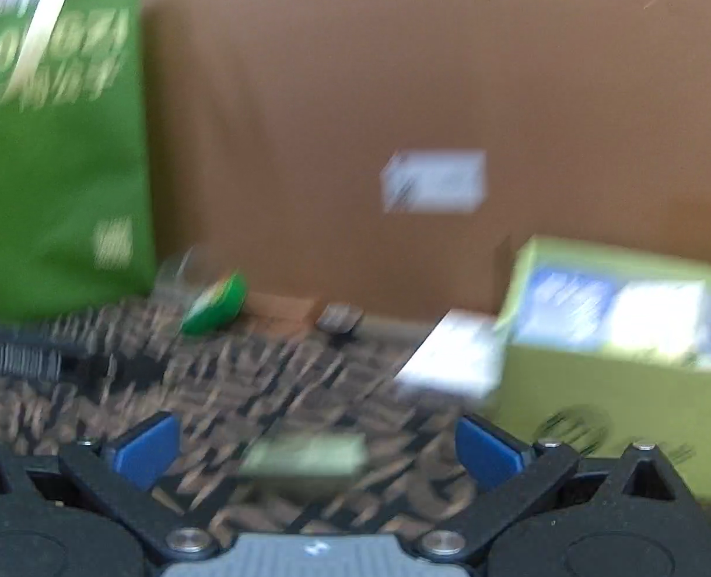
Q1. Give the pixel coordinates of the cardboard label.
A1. (433, 182)

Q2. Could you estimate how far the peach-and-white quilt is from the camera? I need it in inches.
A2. I can't see the peach-and-white quilt here.

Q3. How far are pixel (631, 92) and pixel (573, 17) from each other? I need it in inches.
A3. About 2.8 in

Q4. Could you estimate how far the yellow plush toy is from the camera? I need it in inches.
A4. No yellow plush toy in view, so I can't say.

